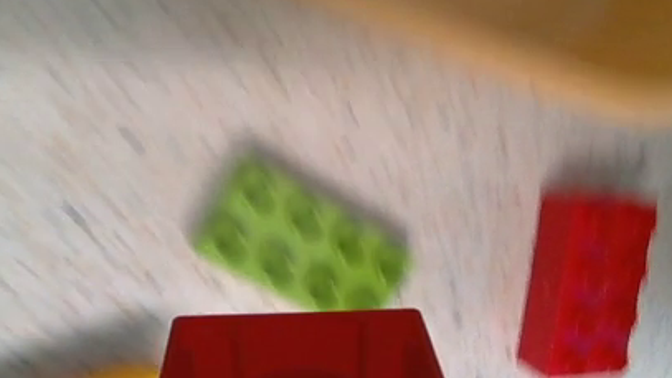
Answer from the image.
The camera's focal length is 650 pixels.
If the two objects switched spots, which would shift left in the camera's view, the red lego at (591, 236) or the green brick at (279, 235)? -> The red lego
Suppose the green brick at (279, 235) and the red lego at (591, 236) trade spots. Would the green brick at (279, 235) then be the one farther right in the image? -> Yes
